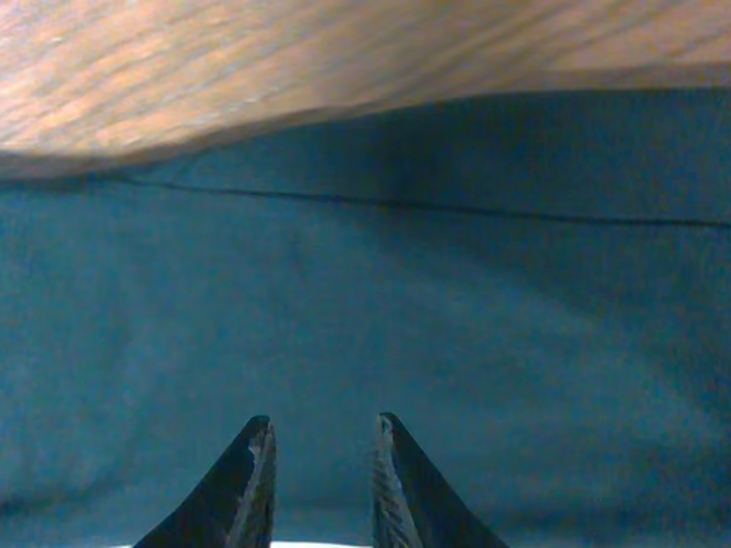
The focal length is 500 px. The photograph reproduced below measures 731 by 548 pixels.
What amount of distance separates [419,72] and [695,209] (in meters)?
0.086

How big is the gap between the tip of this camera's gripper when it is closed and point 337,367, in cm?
6.7

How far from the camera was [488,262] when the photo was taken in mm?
151

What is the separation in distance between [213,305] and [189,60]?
0.261ft

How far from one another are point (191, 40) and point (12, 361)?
136 millimetres

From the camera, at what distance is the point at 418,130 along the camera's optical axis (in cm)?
14.8

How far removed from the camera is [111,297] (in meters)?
0.168

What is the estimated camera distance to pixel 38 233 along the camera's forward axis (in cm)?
16.7

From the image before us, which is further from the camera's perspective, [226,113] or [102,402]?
[102,402]

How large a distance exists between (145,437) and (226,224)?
3.37 inches

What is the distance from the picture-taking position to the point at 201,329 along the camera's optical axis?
16.6cm

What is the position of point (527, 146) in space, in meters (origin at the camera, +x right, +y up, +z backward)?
(0.046, 0.037, -0.146)

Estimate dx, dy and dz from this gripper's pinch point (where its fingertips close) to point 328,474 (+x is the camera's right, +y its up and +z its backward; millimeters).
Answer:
(-4, -34, -73)

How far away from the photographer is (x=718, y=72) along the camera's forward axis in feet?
0.455

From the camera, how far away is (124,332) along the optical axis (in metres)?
0.169

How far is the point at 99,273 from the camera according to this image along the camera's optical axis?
0.167m

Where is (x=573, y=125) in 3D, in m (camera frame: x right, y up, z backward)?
(0.058, 0.042, -0.144)

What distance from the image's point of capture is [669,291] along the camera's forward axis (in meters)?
0.147

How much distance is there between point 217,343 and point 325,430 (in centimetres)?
4.7

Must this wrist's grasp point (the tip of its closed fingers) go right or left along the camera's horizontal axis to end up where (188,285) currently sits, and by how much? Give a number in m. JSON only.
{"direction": "left", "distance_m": 0.052}

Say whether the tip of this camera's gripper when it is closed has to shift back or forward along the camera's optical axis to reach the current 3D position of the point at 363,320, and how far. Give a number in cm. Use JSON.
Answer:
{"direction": "forward", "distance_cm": 6.4}

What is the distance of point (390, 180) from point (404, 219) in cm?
1.3

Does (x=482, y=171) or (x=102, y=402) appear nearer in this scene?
(x=482, y=171)

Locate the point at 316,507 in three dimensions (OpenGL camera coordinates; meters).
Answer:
(-0.017, -0.081, -0.170)
